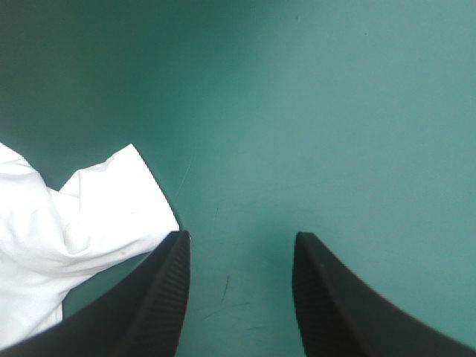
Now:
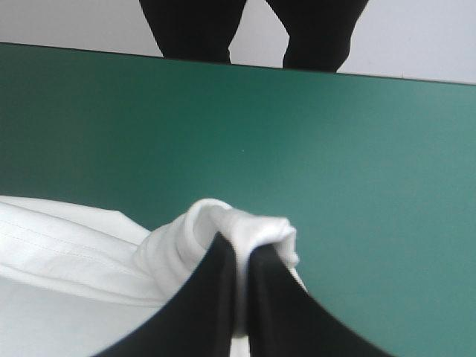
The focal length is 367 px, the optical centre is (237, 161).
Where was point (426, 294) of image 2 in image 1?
[304, 60]
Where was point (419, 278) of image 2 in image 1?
[299, 50]
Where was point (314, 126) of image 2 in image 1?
out of view
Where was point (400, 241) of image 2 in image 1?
[287, 27]
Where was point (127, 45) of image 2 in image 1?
out of view
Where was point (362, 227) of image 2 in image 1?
[259, 23]
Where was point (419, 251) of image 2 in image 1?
[301, 32]
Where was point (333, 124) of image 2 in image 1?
out of view
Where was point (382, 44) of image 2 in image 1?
out of view
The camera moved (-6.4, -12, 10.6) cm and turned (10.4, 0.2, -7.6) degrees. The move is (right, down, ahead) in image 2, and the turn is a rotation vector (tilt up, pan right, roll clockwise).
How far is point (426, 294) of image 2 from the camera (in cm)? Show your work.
In image 1: (304, 60)
Lens distortion: small
With the camera's turn undone = (304, 60) rotated by (-10.4, -0.2, 7.6) degrees = (309, 138)
Shift in y = 138 - 294 = -156 px
Pixels from centre = 138 - 161 = -23 px
Depth = (focal length * move down - pixels from centre * move ahead) / shift = (367 * (-12) - (-23) * 10.6) / (-156) = (-4404 - (-243.8)) / (-156) = -4160.2 / (-156) = 26.7 cm
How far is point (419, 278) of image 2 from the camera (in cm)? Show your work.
In image 1: (299, 50)
Lens distortion: small
With the camera's turn undone = (299, 50) rotated by (-10.4, -0.2, 7.6) degrees = (305, 128)
Shift in y = 128 - 278 = -150 px
Pixels from centre = 128 - 161 = -33 px
Depth = (focal length * move down - pixels from centre * move ahead) / shift = (367 * (-12) - (-33) * 10.6) / (-150) = (-4404 - (-349.8)) / (-150) = -4054.2 / (-150) = 27.0 cm
